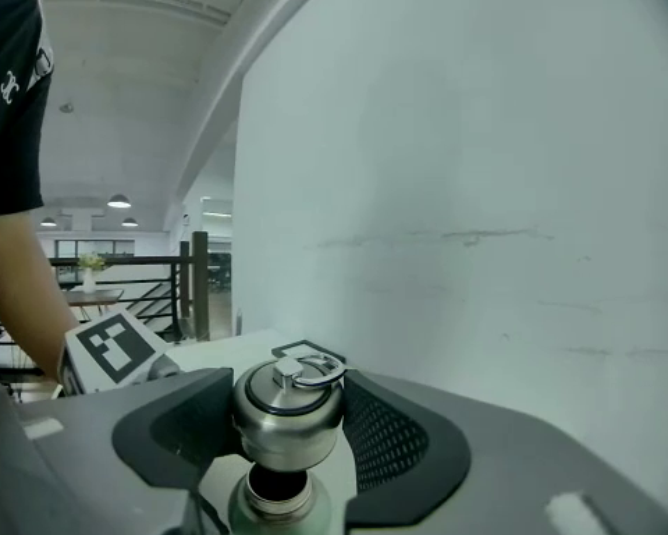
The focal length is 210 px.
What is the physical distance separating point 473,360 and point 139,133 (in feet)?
13.598

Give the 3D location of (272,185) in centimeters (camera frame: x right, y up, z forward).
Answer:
(-21.1, 29.0, 68.9)

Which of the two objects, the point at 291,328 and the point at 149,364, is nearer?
the point at 149,364

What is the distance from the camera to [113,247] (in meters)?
2.916

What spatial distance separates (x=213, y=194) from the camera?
11.807 feet

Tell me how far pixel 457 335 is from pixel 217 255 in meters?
4.791

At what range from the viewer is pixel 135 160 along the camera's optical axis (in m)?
2.365

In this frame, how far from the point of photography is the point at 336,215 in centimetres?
49.3

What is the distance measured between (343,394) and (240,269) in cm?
90.0

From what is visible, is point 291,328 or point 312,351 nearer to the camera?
point 312,351

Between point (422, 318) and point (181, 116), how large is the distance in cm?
368.2

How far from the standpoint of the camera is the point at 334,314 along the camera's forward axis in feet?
1.636

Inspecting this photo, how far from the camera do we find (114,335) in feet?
0.352

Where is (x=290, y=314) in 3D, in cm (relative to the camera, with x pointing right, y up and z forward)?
(-13.0, -14.2, 61.7)

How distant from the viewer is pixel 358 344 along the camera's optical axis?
45.0cm

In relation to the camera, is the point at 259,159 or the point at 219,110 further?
the point at 219,110

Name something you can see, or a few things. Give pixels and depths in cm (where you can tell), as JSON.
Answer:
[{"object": "bottle", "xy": [276, 523]}, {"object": "steel lid", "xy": [287, 407], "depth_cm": 7.6}]

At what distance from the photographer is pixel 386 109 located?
383 millimetres
